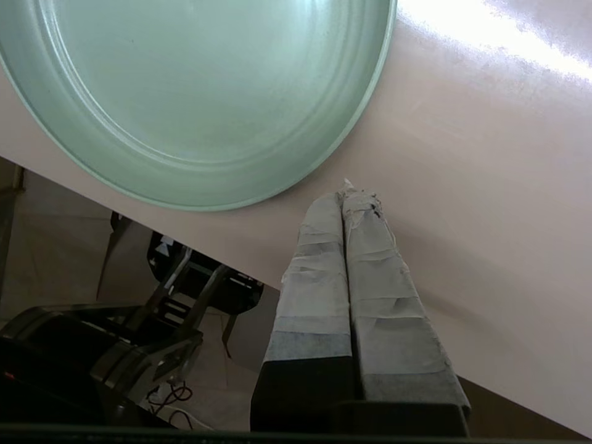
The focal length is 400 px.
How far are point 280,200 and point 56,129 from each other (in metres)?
0.12

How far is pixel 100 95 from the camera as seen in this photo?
0.22m

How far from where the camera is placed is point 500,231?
8.06 inches

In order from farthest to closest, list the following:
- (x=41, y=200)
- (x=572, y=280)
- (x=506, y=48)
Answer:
(x=41, y=200) → (x=572, y=280) → (x=506, y=48)

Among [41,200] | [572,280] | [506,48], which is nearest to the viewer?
[506,48]

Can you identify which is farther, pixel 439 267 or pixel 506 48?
pixel 439 267

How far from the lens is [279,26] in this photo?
18.9cm

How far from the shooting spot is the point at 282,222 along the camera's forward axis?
226 millimetres

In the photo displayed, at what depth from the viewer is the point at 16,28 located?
202 millimetres

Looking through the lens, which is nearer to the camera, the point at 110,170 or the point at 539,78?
the point at 539,78

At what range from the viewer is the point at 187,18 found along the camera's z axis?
195 mm

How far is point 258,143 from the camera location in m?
0.21

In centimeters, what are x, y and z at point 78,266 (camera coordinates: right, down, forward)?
(-74.6, 15.4, 138.5)

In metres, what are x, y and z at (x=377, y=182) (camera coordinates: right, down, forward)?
(0.043, -0.021, 0.208)

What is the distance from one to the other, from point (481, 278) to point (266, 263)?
0.400 feet

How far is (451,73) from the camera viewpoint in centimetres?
18.2

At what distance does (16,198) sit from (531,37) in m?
1.49

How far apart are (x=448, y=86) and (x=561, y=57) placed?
0.05 metres

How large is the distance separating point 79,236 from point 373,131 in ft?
4.44

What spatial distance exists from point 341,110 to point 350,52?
2.7 centimetres

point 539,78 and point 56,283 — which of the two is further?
point 56,283

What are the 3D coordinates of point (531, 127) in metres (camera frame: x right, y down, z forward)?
(0.112, -0.045, 0.184)

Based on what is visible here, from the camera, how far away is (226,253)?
24.0cm
